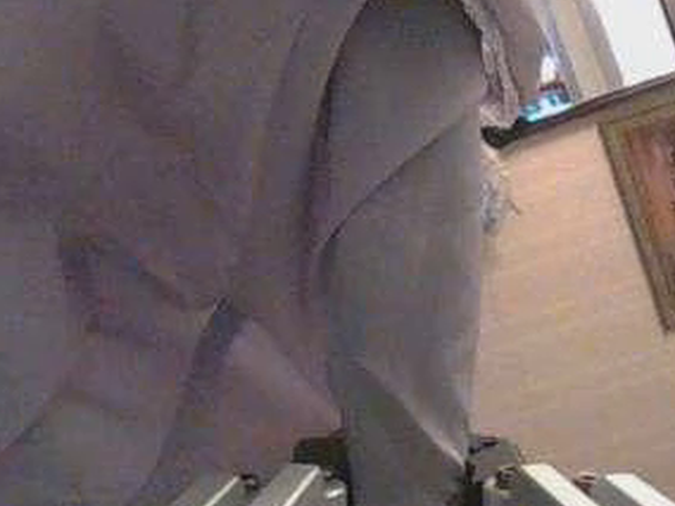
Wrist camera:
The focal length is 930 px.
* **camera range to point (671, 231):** 3470 mm
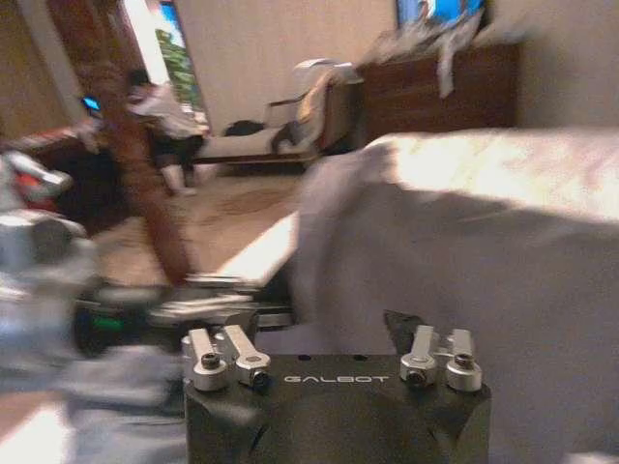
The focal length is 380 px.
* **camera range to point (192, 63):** 4380 mm
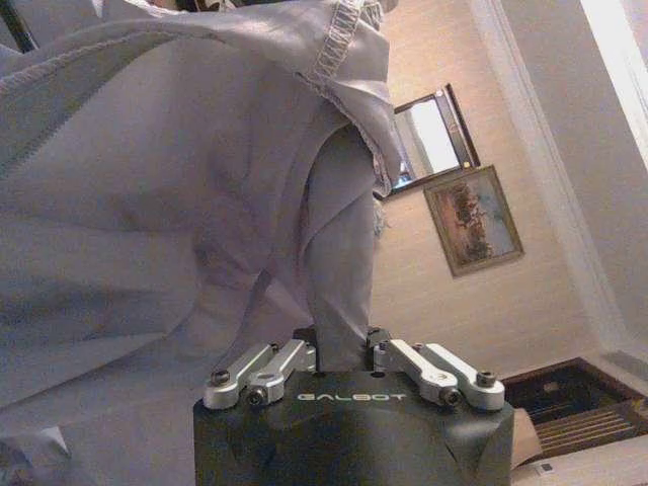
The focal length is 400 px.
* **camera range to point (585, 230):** 3279 mm
